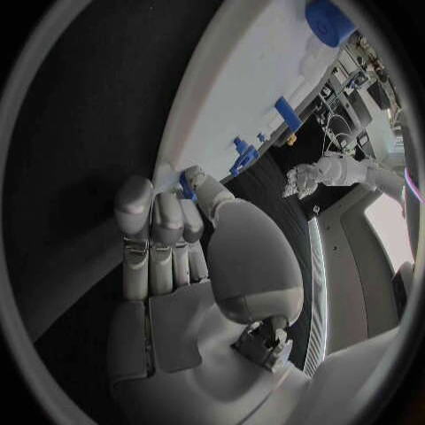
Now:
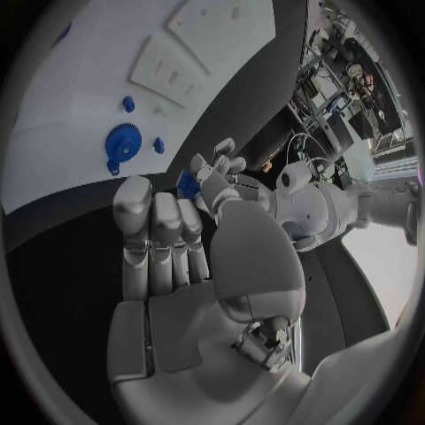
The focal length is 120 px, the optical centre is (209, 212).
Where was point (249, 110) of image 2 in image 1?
hidden
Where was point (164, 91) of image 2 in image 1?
[268, 128]
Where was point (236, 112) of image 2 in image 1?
hidden
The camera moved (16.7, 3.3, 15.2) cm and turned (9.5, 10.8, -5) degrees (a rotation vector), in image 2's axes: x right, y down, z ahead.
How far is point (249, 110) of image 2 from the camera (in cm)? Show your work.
Same point in image 1: hidden, so can't triangulate
Estimated depth ≈ 32.4 cm
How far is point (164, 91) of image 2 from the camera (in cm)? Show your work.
Same point in image 1: (268, 128)
Lens distortion: too large to triangulate
Estimated depth ≈ 13.2 cm
